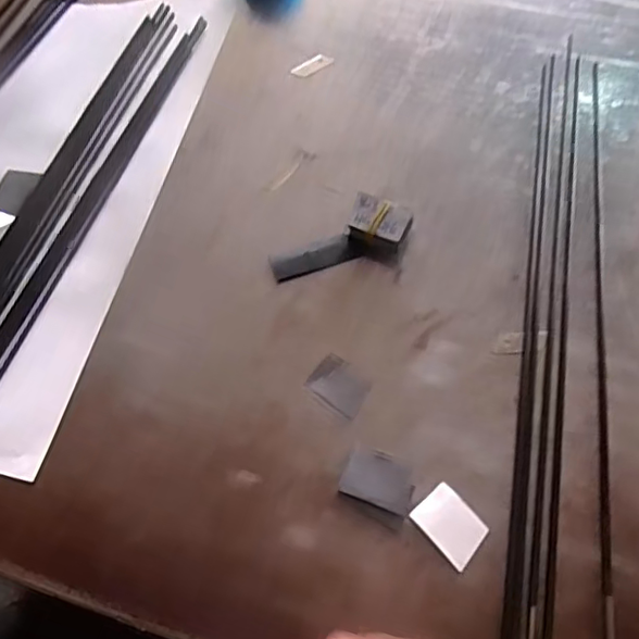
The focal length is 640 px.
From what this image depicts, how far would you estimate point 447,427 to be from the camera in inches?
21.22

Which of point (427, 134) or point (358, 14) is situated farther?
point (358, 14)

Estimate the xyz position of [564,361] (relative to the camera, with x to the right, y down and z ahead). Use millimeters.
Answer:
(211, 36, 554)

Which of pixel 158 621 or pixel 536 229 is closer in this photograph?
pixel 158 621

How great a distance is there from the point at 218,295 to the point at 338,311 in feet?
0.373

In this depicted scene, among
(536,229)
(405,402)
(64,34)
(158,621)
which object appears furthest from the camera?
(64,34)

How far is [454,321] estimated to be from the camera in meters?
0.579

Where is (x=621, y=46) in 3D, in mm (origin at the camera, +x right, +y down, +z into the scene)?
(333, -302, 709)

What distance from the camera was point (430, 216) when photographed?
62.7 cm

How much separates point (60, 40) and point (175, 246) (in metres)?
0.320

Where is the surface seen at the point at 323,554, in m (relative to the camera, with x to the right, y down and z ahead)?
(0.003, 0.184, 0.503)

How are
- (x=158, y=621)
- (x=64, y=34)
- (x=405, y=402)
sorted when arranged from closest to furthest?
(x=158, y=621) < (x=405, y=402) < (x=64, y=34)

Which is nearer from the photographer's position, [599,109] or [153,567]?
[153,567]

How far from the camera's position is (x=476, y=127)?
664mm

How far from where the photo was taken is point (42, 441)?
549mm

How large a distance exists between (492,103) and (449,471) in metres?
0.391

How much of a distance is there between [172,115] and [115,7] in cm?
18.9

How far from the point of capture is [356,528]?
19.91 inches

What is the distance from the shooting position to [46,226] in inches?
25.17

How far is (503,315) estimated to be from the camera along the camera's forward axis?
57.7 cm

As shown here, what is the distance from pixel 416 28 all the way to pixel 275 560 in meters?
0.589

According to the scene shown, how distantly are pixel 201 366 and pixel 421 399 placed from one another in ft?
0.641

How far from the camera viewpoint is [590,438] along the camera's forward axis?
525 mm
